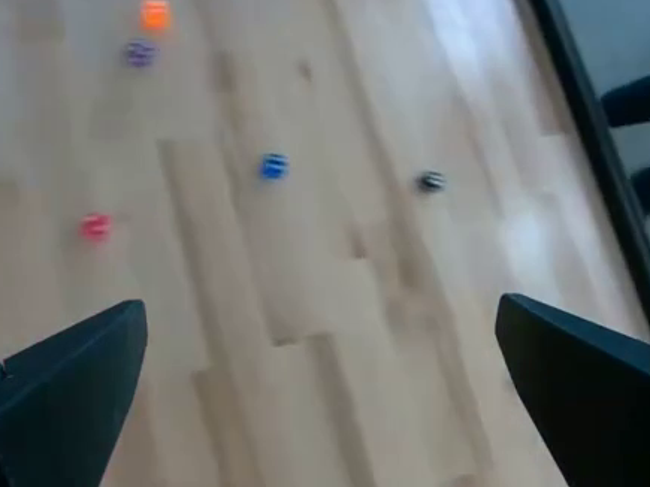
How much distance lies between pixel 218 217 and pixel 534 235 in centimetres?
28.3

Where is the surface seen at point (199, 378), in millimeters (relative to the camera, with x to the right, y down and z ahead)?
(-80, 85, 302)

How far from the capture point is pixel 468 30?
47.0cm

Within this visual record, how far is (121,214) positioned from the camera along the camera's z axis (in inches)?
11.95

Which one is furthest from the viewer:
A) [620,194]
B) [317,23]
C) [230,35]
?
[620,194]

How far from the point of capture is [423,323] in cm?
37.8

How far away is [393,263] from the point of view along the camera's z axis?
379 mm

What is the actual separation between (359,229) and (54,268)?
212mm

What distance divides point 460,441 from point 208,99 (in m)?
0.313

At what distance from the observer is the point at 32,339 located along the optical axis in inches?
10.55

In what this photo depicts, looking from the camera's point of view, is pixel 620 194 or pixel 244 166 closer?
pixel 244 166

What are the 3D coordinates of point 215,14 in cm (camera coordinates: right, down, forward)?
(-8.4, -17.5, 36.3)

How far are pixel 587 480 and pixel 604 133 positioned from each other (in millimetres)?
490

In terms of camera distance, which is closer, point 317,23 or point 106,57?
point 106,57

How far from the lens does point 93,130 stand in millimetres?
308

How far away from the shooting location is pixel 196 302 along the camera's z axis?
1.021 ft

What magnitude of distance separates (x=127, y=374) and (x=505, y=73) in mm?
476

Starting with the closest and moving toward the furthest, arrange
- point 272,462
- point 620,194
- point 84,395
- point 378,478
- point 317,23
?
point 84,395 < point 272,462 < point 378,478 < point 317,23 < point 620,194

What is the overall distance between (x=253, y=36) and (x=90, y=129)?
0.146 meters

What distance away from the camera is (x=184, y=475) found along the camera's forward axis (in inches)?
11.26

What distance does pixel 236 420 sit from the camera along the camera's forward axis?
0.306 m

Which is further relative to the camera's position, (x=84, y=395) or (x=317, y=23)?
(x=317, y=23)

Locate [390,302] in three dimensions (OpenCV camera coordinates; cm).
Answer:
(4.9, 4.4, 37.0)
